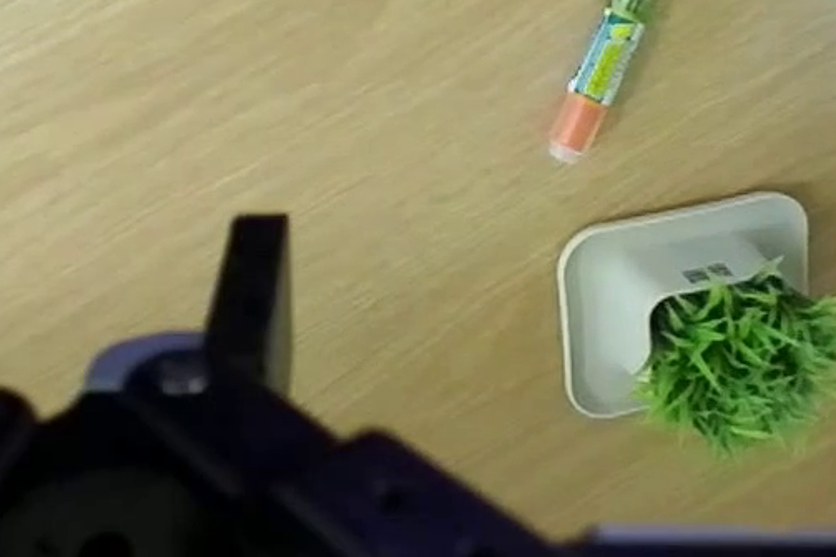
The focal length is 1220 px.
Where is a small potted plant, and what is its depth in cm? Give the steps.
Position in the image: (753, 358)
Opposite edges: (715, 448), (782, 278)
Apparent size = √((782 - 715)² + (448 - 278)²) = 183 px
True size ≈ 8.9 cm
Depth = focal length · true size / apparent size = 1220 · 8.9 / 183 = 59.3 cm
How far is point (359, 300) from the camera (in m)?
0.620
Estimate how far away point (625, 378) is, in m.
0.666
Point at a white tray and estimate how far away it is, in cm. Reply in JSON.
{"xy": [592, 308], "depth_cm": 64.8}
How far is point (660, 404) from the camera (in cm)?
59.3
